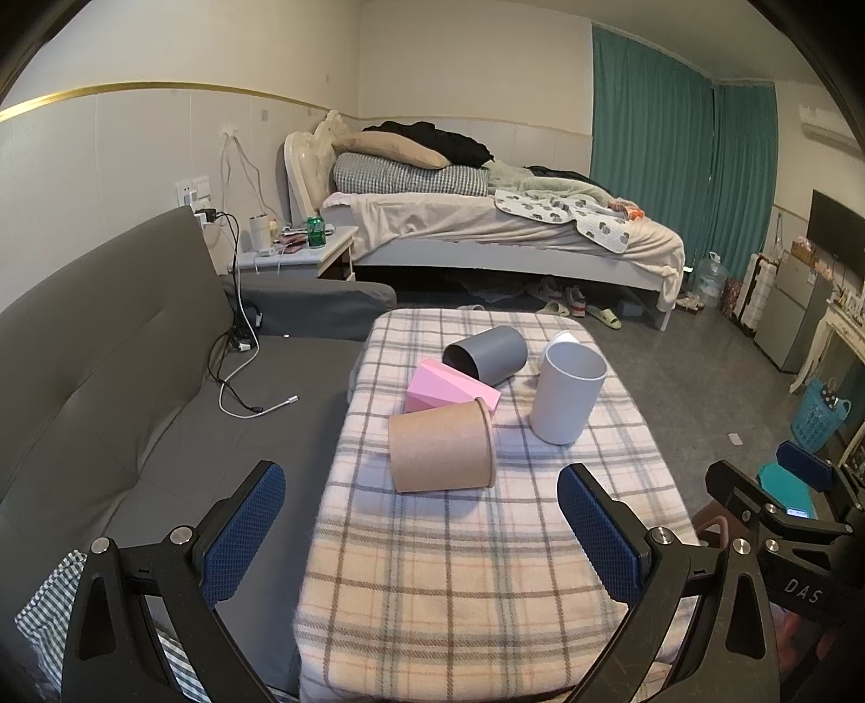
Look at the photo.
Q1. In a depth map coloured red for near and blue for far, would the dark grey cup at column 493, row 355 be bluer than the brown paper cup at column 439, row 448?
A1. yes

Q2. To make the dark grey cup at column 493, row 355 as far from the camera as the brown paper cup at column 439, row 448, which way would the dark grey cup at column 493, row 355 need to move, away from the camera or toward the camera?
A2. toward the camera

